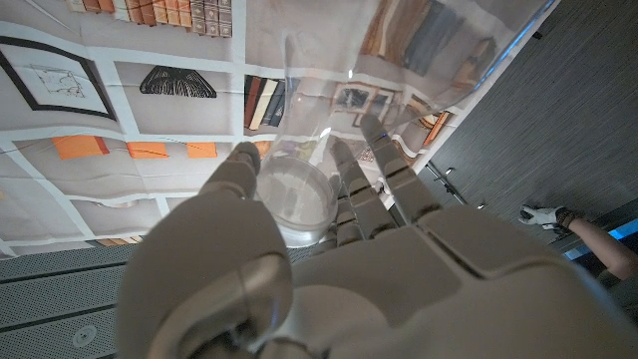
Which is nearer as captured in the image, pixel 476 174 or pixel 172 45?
pixel 172 45

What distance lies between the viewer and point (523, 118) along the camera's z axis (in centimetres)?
119.2

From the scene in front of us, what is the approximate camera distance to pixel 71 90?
0.339 m

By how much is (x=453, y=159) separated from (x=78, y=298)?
7.267ft

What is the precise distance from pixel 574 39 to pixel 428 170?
0.902 meters

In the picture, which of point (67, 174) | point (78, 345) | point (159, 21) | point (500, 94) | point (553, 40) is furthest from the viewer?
point (500, 94)

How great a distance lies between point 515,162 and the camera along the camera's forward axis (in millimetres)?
1235

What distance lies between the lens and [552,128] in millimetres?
1102

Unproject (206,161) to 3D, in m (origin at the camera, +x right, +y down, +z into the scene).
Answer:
(-0.242, -0.049, 0.499)

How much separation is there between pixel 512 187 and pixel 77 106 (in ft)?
5.762

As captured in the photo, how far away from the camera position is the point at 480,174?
1.390 meters

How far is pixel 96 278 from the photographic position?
3.608 ft

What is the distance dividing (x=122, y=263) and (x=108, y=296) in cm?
15.3

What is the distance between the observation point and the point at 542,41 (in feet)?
3.620

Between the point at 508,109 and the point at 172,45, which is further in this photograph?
the point at 508,109

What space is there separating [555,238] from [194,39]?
1.698 m

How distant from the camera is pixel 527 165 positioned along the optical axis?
1.191 meters

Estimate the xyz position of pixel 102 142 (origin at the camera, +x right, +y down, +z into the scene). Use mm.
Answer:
(-387, -72, 405)

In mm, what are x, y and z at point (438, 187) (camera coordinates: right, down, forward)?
(908, 20, 1627)

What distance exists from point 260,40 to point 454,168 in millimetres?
1575

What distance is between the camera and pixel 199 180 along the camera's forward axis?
0.535 meters

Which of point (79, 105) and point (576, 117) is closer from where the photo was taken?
point (79, 105)

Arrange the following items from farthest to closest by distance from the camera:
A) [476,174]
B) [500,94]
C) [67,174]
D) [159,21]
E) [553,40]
[476,174] > [500,94] > [553,40] > [67,174] > [159,21]
